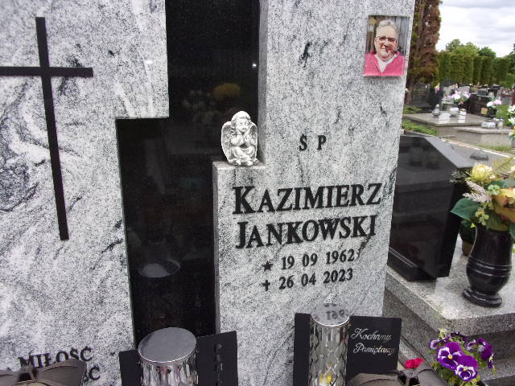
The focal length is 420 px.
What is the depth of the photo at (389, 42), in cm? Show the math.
Opposite edges: (386, 15), (386, 76)
Physical span ~ 12.3 cm
Apparent span = 76 - 15 = 61 px
Distance from the camera = focal length * physical span / apparent span = 420 * 12.3 / 61 = 84.7 cm
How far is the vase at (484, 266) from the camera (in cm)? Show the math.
Opposite edges: (498, 230), (479, 305)
Physical span ~ 27.7 cm
Apparent span = sqrt((498 - 479)**2 + (305 - 230)**2) = 77 px
Distance from the camera = focal length * physical span / apparent span = 420 * 27.7 / 77 = 151.1 cm
